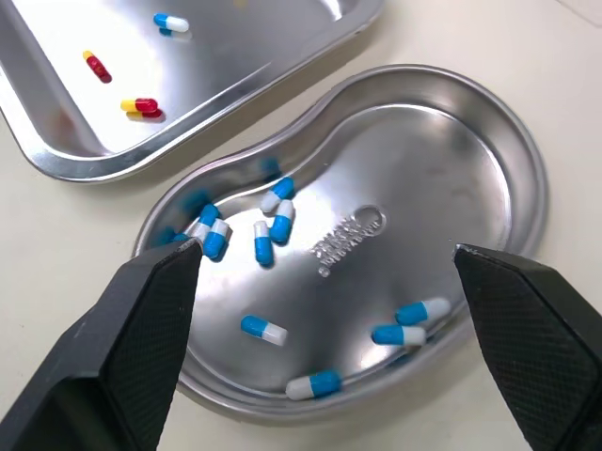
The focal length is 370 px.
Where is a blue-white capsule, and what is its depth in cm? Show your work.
Pixel: (316, 385)
Endpoints: (286, 393), (339, 379)
Size in the image = sqrt((339 - 286)^2 + (393 - 379)^2) = 55 px
Physical size: about 2.1 cm
Depth = focal length * physical size / size in the image = 370 * 2.1 / 55 = 14.1 cm
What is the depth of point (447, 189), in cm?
17.6
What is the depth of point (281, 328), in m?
0.15
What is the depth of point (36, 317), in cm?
16.6
